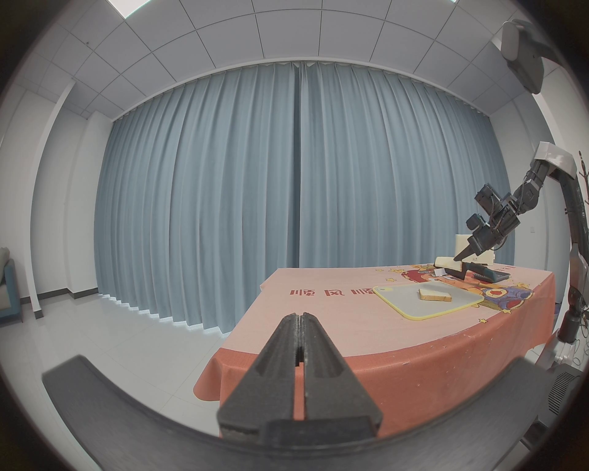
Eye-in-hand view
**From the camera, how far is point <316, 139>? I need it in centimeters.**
120.1 centimeters.

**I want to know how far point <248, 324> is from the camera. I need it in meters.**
0.252 meters.

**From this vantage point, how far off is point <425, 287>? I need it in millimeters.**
355 millimeters.

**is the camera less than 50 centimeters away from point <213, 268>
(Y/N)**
N.

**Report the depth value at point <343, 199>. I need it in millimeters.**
1213 millimeters.

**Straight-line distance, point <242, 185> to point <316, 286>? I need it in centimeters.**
103.1 centimeters.

